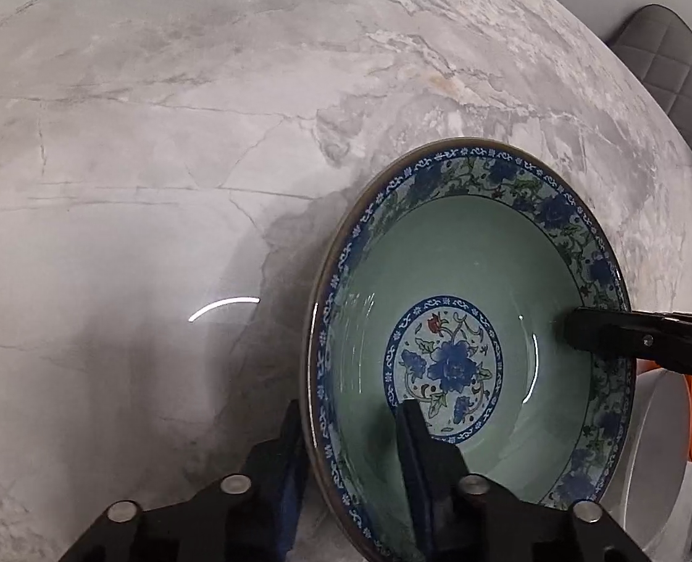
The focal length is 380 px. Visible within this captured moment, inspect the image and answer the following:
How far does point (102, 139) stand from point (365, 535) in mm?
156

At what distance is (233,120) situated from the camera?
0.137 m

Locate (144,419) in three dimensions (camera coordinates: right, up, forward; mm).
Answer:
(-67, -44, 107)

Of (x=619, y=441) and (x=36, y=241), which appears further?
(x=619, y=441)

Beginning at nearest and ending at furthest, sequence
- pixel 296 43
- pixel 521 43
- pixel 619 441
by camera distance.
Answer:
1. pixel 619 441
2. pixel 296 43
3. pixel 521 43

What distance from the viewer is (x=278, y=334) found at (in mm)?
129

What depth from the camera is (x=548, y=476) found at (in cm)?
13.0

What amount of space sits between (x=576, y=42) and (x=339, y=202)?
377mm

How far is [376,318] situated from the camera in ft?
0.429

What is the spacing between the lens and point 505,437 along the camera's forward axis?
0.144m

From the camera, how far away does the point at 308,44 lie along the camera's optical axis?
158 millimetres

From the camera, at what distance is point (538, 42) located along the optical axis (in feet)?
0.834

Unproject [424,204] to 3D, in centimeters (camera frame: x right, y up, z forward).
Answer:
(2.7, 2.7, 13.1)

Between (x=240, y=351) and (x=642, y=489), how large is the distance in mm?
261

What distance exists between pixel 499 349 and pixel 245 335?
10.3 centimetres

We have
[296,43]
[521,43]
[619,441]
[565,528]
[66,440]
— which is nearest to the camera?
[565,528]

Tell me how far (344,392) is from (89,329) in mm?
88

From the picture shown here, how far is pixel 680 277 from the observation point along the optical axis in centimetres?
29.4

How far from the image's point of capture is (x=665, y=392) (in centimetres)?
16.6

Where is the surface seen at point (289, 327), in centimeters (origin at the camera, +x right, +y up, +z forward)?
(-2.0, -1.6, 13.1)

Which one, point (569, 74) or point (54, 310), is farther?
point (569, 74)

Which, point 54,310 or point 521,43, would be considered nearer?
point 54,310

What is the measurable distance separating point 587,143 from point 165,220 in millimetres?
293
